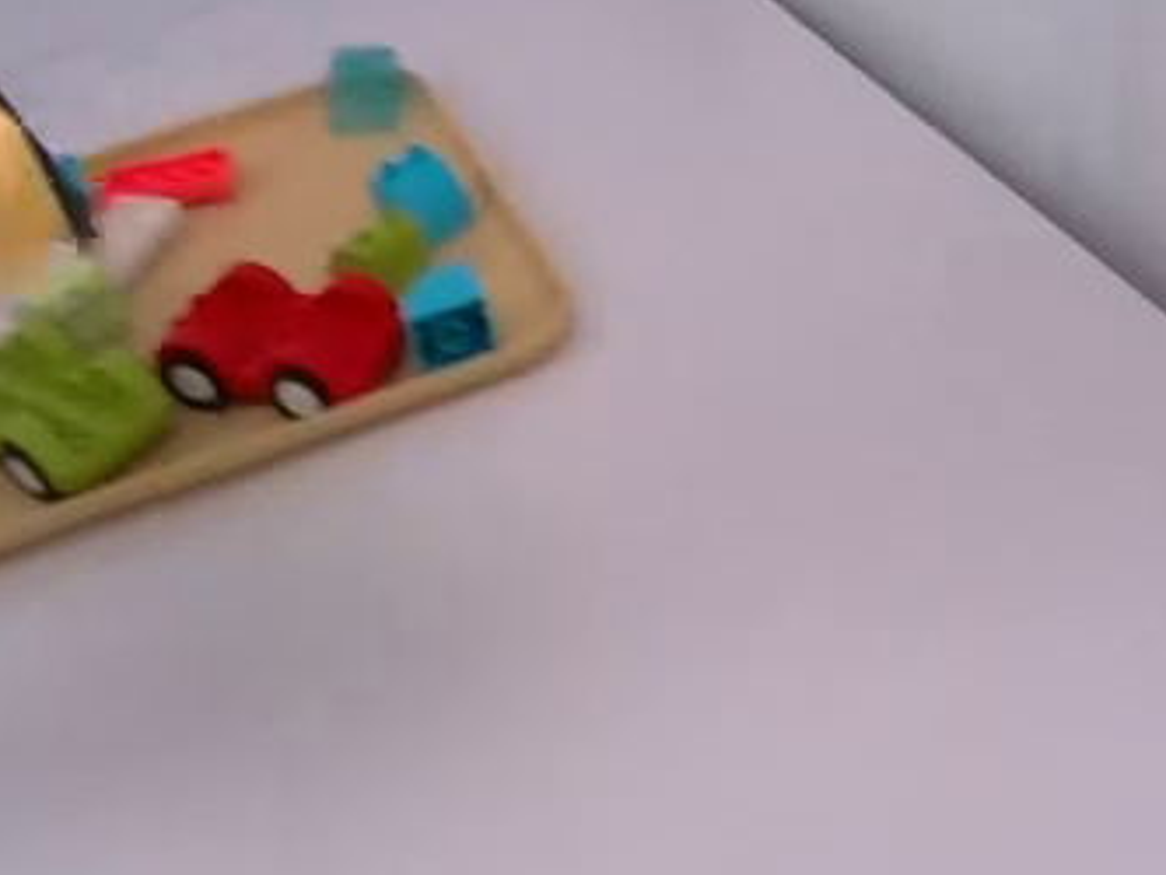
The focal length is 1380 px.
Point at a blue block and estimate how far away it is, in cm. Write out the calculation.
Location: (418, 187)
Edges: (389, 161), (461, 233)
Apparent size = sqrt((461 - 389)**2 + (233 - 161)**2) = 102 px
Actual size ~ 4.3 cm
Depth = focal length * actual size / apparent size = 1380 * 4.3 / 102 = 58.2 cm
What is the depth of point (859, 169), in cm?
60.3
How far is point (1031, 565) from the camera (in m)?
0.433
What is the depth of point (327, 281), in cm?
58.5
